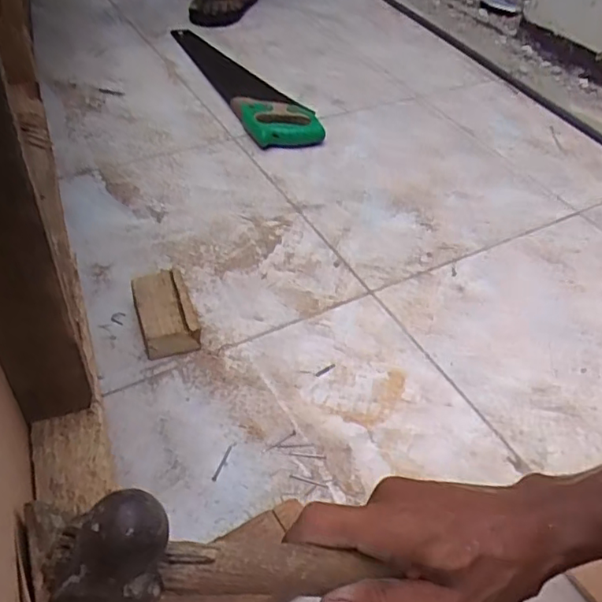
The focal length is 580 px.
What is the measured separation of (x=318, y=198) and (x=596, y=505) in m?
0.645

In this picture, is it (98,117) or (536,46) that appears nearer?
(98,117)

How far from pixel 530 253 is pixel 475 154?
10.01 inches

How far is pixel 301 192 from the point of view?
87.6cm

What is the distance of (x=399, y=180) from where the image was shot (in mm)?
915

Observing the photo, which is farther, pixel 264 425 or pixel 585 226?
pixel 585 226

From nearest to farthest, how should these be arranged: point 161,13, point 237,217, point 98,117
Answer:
point 237,217 → point 98,117 → point 161,13

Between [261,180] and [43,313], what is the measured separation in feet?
1.776

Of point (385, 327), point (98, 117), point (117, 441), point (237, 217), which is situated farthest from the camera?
point (98, 117)

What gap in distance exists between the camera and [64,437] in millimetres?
489

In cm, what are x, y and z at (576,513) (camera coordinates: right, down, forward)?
(13.9, 10.7, 29.1)

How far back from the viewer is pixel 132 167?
900 millimetres

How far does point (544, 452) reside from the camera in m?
0.603

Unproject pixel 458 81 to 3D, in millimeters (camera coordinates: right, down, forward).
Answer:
(317, -443, 1166)

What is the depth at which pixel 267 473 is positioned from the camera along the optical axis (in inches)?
22.06

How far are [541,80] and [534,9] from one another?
0.164 m

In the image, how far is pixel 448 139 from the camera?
39.78 inches

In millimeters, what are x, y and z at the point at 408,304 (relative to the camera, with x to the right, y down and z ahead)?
(137, 5, 738)

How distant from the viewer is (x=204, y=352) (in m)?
0.658

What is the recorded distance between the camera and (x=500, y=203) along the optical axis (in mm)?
901

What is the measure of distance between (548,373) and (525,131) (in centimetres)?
55.5

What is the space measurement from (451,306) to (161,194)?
44.2 centimetres

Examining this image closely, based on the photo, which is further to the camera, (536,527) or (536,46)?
(536,46)
